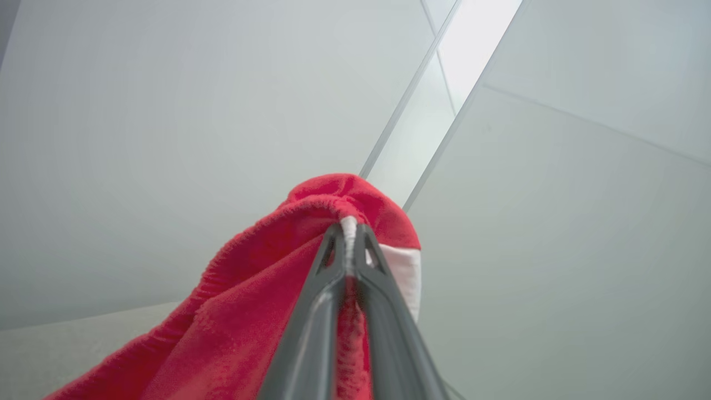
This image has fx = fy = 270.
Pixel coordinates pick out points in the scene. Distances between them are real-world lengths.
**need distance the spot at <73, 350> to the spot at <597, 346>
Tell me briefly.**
Estimated: 35.6 inches.

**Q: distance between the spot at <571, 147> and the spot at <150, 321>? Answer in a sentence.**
My estimate is 36.0 inches.

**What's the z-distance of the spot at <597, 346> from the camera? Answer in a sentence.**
The spot at <597, 346> sits about 22.9 inches away.

